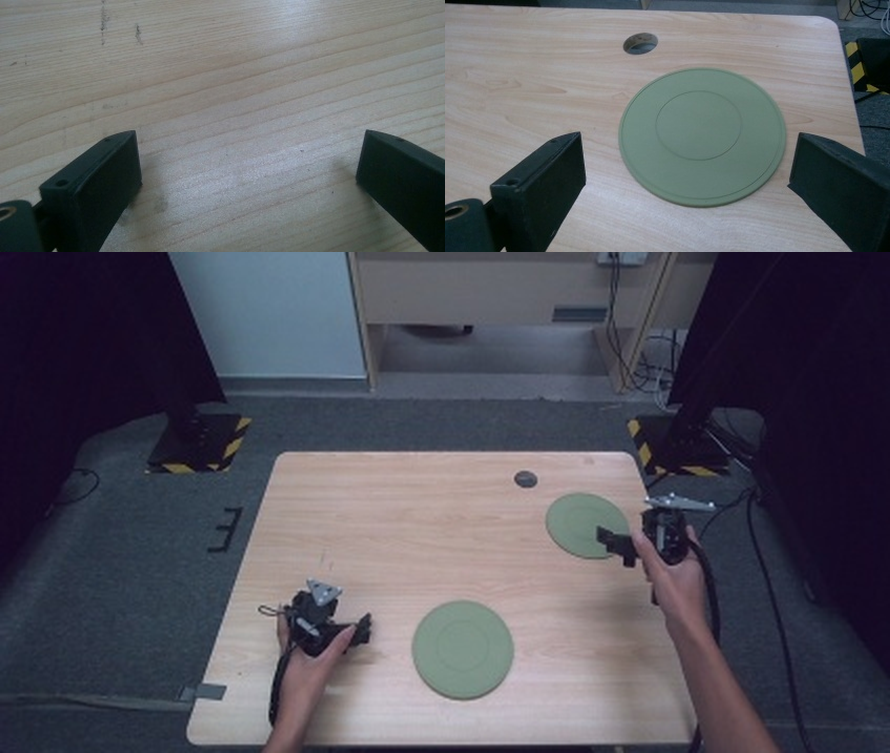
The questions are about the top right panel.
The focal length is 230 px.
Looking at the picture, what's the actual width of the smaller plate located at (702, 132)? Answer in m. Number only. 0.156
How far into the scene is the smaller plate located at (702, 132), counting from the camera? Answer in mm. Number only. 218
